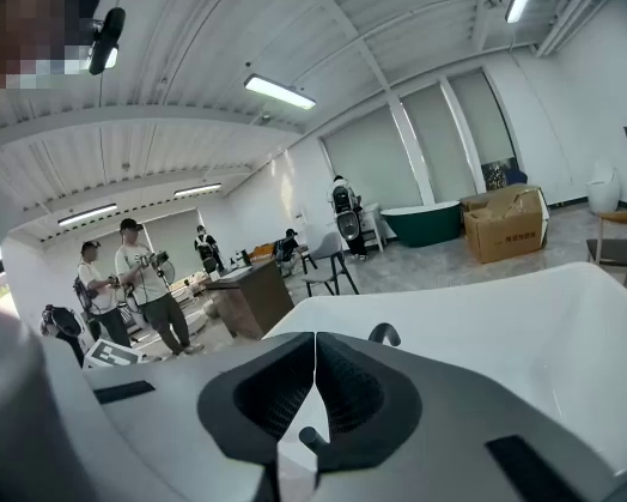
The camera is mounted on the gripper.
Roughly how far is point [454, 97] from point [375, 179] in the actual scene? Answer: roughly 2.02 meters
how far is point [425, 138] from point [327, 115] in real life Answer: roughly 1.84 meters
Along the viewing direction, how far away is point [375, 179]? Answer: roughly 3.25 meters
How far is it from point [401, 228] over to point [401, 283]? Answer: roughly 1.07 meters
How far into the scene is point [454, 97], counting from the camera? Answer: roughly 1.90 meters
